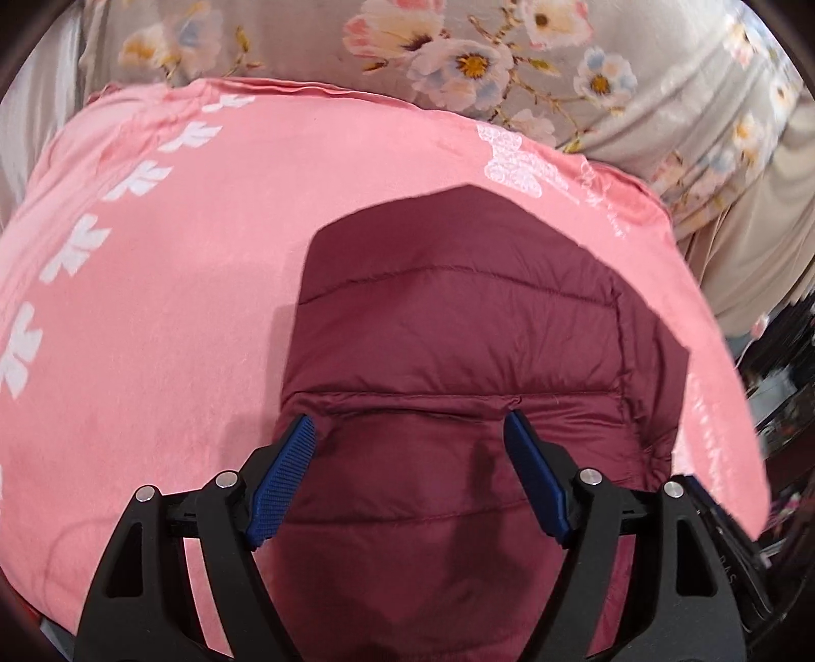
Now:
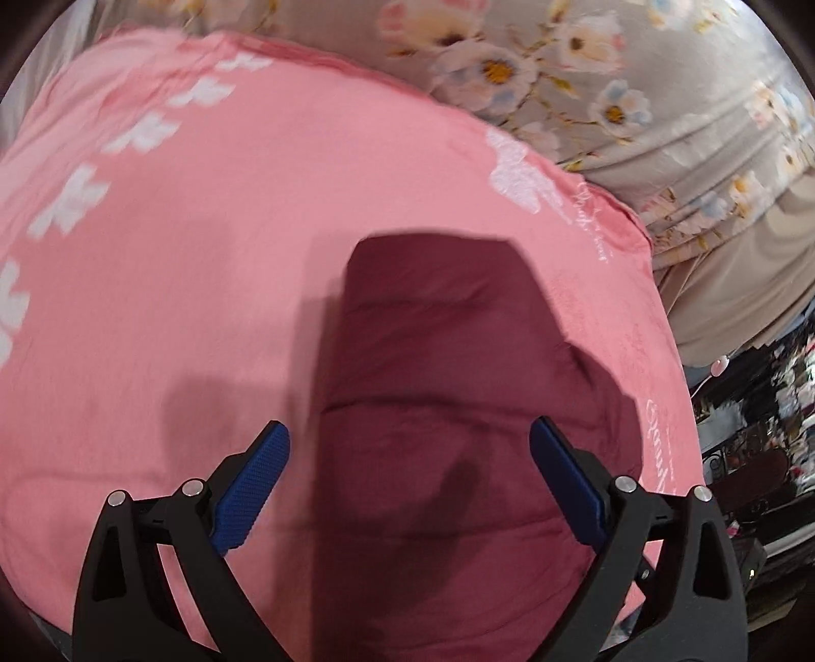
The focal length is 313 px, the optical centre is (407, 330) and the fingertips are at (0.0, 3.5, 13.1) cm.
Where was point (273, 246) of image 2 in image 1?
[254, 263]
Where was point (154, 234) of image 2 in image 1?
[150, 266]
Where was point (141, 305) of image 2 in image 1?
[137, 329]
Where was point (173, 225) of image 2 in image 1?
[167, 257]
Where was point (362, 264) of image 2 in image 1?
[314, 254]
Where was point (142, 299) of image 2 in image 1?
[138, 324]
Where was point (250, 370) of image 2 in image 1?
[231, 377]
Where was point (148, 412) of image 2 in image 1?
[140, 423]
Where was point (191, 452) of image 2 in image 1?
[174, 459]
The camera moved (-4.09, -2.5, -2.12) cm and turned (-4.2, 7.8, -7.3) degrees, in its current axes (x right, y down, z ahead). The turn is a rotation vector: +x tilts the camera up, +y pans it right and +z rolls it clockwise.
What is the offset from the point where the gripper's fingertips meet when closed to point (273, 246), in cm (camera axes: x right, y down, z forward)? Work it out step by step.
Match in image 1: (254, 263)
Lens distortion: significant, but it mostly cancels in the depth
Without the rotation = (254, 263) rotated by (4.2, -7.8, 7.3) degrees = (206, 208)
Disparity in x = 206 - 273 = -67 px
Pixels from centre = 206 - 407 = -201 px
Depth = (focal length * move right - pixels from centre * move ahead) / disparity = (313 * (-4.09) - (-201) * (-2.12)) / (-67) = (-1280.17 - 426.12) / (-67) = -1706.29 / (-67) = 25.5 cm
Right of the camera: about -12.0 cm
Down from the camera: about -7.5 cm
Offset = (right, down, depth) - fingertips = (-12.0, -7.5, 25.5) - (0.0, 3.5, 13.1) = (-12.0, -11.0, 12.4) cm
Would closing now pinch that exact spot? no
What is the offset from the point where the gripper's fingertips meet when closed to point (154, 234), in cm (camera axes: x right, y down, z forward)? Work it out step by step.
Match in image 1: (150, 266)
Lens distortion: too large to triangulate
Depth: about 20.1 cm
Right of the camera: about -22.5 cm
Down from the camera: about -8.6 cm
Offset = (right, down, depth) - fingertips = (-22.5, -8.6, 20.1) - (0.0, 3.5, 13.1) = (-22.5, -12.1, 7.0) cm
Would closing now pinch that exact spot? no
